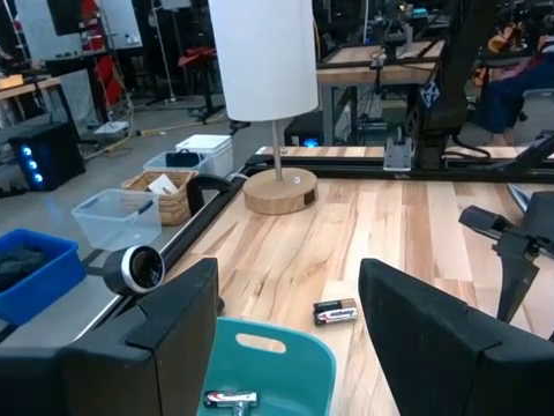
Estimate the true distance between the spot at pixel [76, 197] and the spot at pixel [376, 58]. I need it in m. roughly 2.59 m
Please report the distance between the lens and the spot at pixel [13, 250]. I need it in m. It's roughly 2.06 m from the lens.
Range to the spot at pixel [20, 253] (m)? Roughly 2.02 m from the viewpoint.
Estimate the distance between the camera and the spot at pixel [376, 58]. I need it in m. 2.11 m from the camera.
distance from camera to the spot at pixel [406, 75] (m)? Approximately 1.87 m.
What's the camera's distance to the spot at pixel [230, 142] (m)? That's 3.09 m.
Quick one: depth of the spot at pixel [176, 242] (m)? That's 0.59 m.
